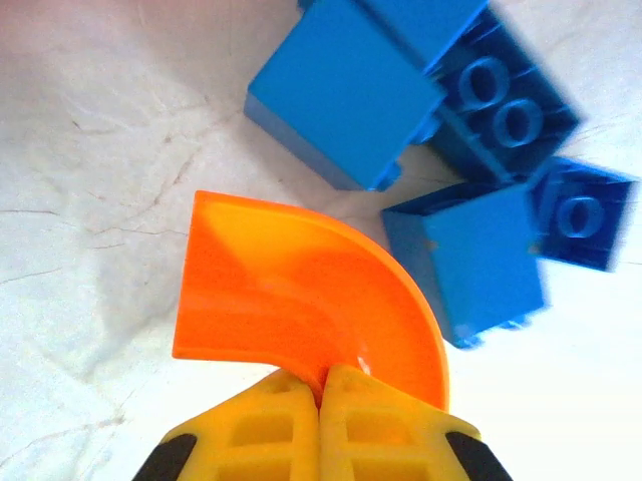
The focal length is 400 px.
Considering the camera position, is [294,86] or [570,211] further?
[570,211]

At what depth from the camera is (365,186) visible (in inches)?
3.86

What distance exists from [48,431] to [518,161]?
16.6 cm

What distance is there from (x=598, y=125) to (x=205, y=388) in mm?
170

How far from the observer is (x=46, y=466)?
0.120 metres

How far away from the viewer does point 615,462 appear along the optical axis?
169 millimetres

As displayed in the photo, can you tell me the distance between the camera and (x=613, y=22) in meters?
0.142

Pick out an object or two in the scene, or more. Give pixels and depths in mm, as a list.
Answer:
- blue legos [346, 90]: 94 mm
- curved orange lego [292, 291]: 86 mm

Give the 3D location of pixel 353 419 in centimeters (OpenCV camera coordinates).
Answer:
(0.7, 3.1, 6.8)

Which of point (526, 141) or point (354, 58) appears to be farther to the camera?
point (526, 141)

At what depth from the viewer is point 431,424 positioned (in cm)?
6.5

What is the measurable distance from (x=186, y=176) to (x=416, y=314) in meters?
0.077

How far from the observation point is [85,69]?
0.109 m

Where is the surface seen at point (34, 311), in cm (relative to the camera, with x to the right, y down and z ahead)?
(-8.2, 2.0, 11.4)

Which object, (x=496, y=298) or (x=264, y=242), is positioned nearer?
(x=264, y=242)

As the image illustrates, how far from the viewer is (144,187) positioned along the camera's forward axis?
11.6 centimetres

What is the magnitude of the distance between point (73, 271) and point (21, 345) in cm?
2.7

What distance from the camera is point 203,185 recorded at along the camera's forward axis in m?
0.120
